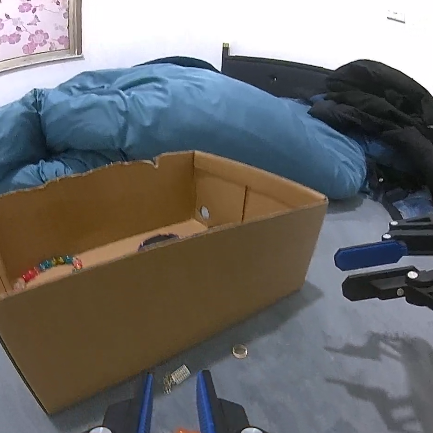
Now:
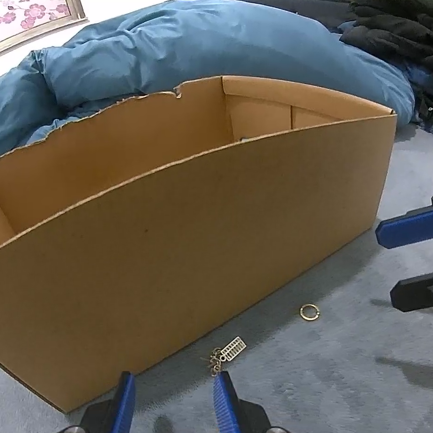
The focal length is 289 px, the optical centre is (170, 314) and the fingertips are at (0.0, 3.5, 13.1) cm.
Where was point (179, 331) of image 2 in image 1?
[142, 358]
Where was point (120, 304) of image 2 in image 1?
[108, 334]
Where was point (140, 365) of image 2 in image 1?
[112, 382]
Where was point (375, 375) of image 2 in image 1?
[289, 397]
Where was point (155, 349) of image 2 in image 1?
[124, 370]
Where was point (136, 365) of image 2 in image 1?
[109, 381]
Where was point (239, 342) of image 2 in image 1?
[185, 370]
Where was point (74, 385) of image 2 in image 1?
[63, 392]
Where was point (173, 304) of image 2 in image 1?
[141, 337]
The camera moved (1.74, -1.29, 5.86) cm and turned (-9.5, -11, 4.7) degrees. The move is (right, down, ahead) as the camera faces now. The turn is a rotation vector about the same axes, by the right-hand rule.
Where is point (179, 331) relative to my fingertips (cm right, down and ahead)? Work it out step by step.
Same point in image 1: (142, 358)
Lens distortion: small
Without the rotation = (142, 358) rotated by (9.5, 11, -4.7) degrees = (199, 310)
Shift in y = 310 - 331 = -21 px
Pixels from centre = 310 - 314 = -4 px
Depth = (focal length * move down - pixels from centre * move ahead) / shift = (289 * (-1.29) - (-4) * 5.86) / (-21) = (-372.81 - (-23.44)) / (-21) = -349.37 / (-21) = 16.6 cm
Right of the camera = (x - centre x) * depth / focal length = (179 - 170) * 16.6 / 289 = 0.5 cm
Down from the camera = (y - centre y) * depth / focal length = (331 - 314) * 16.6 / 289 = 1.0 cm
From the fingertips = (right, down, depth) - fingertips = (0.5, 1.0, 16.6) - (0.0, 3.5, 13.1) = (0.5, -2.5, 3.5) cm
Would closing now pinch that exact spot? no
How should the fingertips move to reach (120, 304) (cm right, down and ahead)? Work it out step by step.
Same point in image 1: (108, 334)
Lens distortion: small
Without the rotation = (108, 334) rotated by (9.5, 11, -4.7) degrees = (164, 289)
Shift in x = 164 - 120 = 44 px
Pixels from centre = 164 - 170 = -6 px
Depth = (focal length * move right - pixels from centre * move ahead) / shift = (289 * 1.74 - (-6) * 5.86) / 44 = (502.86 - (-35.16)) / 44 = 538.02 / 44 = 12.2 cm
Right of the camera = (x - centre x) * depth / focal length = (120 - 170) * 12.2 / 289 = -2.1 cm
Down from the camera = (y - centre y) * depth / focal length = (304 - 314) * 12.2 / 289 = -0.4 cm
From the fingertips = (right, down, depth) - fingertips = (-2.1, -0.4, 12.2) - (0.0, 3.5, 13.1) = (-2.1, -3.9, -0.9) cm
Would closing now pinch that exact spot? no
